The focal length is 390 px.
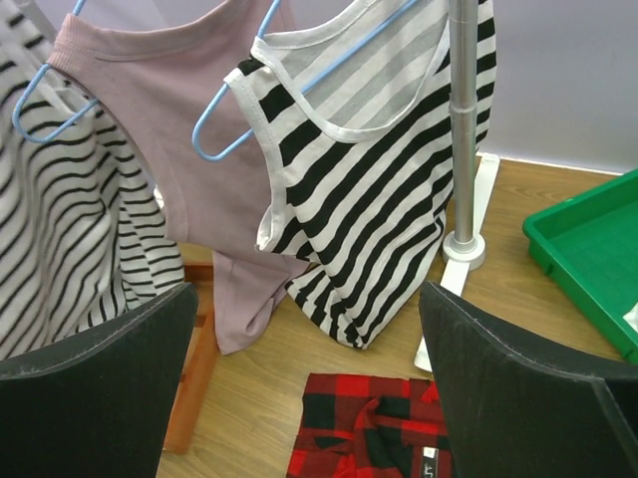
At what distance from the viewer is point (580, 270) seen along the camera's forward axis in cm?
51.1

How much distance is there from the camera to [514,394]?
7.5cm

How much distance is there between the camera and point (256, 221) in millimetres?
551

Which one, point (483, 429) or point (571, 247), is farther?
point (571, 247)

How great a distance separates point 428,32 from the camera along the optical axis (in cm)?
38.1

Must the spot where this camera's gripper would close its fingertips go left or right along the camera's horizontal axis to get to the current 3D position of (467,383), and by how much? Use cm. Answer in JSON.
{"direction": "right", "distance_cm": 4.4}

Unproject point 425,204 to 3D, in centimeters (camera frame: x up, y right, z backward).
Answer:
(4.4, 12.6, -47.7)

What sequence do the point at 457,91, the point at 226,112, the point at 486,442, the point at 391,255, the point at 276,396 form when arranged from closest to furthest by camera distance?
the point at 486,442, the point at 457,91, the point at 226,112, the point at 391,255, the point at 276,396

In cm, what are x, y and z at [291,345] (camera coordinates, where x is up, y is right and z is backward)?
(-14.6, -4.2, -54.8)

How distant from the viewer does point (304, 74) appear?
0.277 metres

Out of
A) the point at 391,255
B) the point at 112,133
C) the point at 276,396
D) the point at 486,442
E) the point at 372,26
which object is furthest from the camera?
the point at 276,396

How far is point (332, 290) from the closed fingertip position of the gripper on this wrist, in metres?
0.400

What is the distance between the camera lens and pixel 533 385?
2.69 inches

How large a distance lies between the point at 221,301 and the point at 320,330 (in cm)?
14.7

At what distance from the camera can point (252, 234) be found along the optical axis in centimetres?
54.4

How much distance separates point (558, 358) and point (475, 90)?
0.348 metres

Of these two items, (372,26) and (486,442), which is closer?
(486,442)

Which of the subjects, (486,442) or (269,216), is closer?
(486,442)

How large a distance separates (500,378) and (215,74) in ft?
1.363

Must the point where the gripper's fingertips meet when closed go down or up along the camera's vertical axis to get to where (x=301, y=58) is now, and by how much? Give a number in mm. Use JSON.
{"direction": "up", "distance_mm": 146}

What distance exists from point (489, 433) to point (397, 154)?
35.0cm

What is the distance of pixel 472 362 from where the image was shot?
9.7 centimetres

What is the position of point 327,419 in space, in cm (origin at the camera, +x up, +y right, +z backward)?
(-21.2, 0.7, -46.2)

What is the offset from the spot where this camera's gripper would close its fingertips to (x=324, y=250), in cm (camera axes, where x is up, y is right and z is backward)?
(1.1, 0.9, -22.0)

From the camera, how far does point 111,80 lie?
0.335 metres

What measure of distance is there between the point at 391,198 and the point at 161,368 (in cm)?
35.0

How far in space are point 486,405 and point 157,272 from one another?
524 millimetres
